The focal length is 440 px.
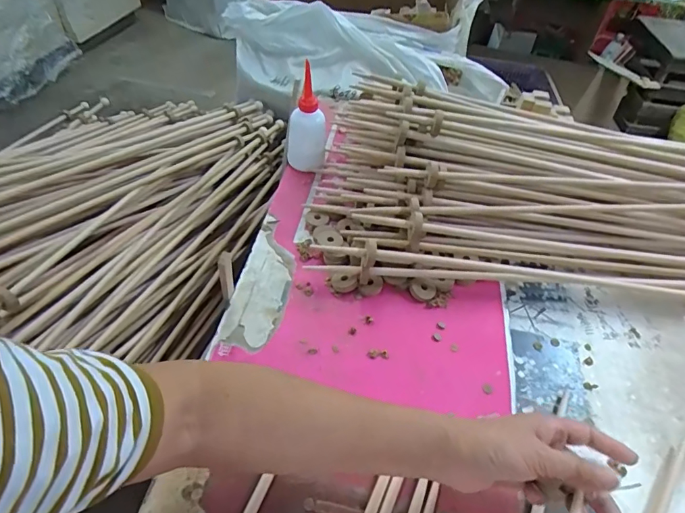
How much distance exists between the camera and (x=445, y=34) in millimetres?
974

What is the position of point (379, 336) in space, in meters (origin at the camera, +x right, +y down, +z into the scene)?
(0.045, 0.098, 0.536)

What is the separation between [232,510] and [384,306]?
28.0 centimetres

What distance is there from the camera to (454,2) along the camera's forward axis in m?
0.97

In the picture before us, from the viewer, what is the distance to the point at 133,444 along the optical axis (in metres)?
0.26

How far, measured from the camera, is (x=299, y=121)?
2.235 ft

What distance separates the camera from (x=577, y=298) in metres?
0.61

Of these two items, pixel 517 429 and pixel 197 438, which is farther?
pixel 517 429

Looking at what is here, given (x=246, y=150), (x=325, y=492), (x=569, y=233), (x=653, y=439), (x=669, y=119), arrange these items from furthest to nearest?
(x=669, y=119) > (x=246, y=150) > (x=569, y=233) > (x=653, y=439) > (x=325, y=492)

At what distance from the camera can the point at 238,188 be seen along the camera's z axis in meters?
0.84

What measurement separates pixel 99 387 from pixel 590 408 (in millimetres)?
505

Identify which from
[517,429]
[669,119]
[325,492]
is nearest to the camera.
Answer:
[517,429]

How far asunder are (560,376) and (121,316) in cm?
62.0

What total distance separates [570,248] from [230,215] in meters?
0.57

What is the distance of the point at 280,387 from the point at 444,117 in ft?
1.41

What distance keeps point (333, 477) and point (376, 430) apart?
11.2 centimetres

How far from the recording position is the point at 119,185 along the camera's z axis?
0.73 metres

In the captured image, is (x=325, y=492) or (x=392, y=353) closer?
(x=325, y=492)

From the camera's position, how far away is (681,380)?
53.9 centimetres

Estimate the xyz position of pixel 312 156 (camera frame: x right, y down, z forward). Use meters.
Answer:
(-0.050, -0.167, 0.731)

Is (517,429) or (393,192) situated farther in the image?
(393,192)

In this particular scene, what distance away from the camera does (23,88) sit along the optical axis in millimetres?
2097

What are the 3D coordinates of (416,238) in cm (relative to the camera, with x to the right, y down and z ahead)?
(9.3, -2.2, 55.1)
